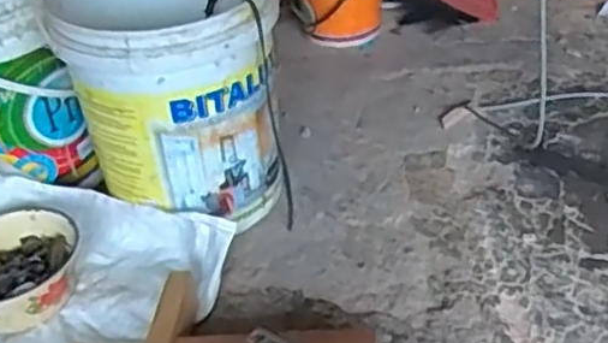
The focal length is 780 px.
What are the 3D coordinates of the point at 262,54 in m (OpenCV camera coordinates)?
(-0.056, -0.160, 1.068)

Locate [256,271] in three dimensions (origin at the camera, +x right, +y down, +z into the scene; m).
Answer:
(-0.066, 0.141, 1.131)

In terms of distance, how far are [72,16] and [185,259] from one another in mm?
380

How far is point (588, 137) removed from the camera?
1291mm

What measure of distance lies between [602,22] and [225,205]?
3.148 ft

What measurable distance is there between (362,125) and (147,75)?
517 mm

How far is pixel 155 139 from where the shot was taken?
106.3 cm

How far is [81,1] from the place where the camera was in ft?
3.706

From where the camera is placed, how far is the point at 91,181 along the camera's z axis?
4.238ft

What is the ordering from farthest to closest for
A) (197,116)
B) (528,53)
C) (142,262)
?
(528,53) → (142,262) → (197,116)

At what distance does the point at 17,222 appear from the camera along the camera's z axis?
115.0cm

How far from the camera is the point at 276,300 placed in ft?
3.554

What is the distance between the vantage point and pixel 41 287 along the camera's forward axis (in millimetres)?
1039

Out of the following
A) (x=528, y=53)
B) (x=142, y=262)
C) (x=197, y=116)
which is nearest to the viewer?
(x=197, y=116)

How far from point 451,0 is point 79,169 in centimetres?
90.0

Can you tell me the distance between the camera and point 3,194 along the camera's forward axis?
3.859ft

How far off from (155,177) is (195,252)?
118 millimetres

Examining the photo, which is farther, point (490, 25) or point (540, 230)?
point (490, 25)

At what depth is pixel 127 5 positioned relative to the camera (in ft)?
3.821

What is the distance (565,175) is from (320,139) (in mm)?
429

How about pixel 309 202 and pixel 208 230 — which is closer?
pixel 208 230

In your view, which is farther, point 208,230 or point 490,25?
point 490,25

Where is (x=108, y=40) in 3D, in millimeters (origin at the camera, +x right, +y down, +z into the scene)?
(-241, -163, 984)
